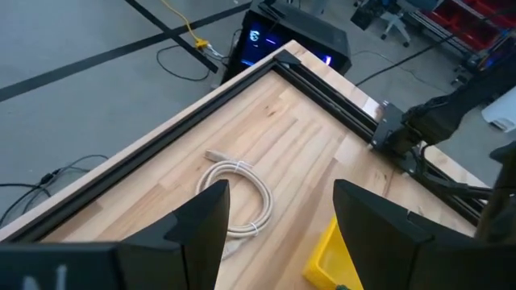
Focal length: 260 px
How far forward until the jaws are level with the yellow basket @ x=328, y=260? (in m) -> about 0.239 m
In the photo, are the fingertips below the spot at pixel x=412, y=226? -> no
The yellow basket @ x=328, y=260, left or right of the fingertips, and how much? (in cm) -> 10.0 cm to the right
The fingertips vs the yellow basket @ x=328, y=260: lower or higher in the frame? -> higher
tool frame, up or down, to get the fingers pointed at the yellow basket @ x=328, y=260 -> down
